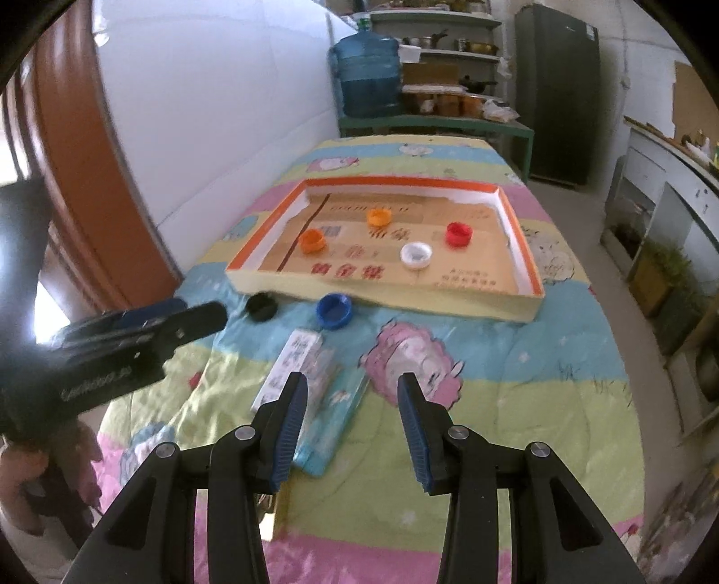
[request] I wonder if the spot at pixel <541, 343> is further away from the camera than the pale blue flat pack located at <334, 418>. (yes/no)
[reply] yes
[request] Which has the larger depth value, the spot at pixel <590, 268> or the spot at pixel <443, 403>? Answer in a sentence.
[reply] Of the spot at pixel <590, 268> and the spot at pixel <443, 403>, the camera is farther from the spot at pixel <590, 268>.
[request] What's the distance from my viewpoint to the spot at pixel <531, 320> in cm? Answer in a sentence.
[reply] Measured from the camera, the spot at pixel <531, 320> is 21.1 centimetres away.
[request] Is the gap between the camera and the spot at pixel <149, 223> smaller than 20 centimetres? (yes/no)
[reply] no
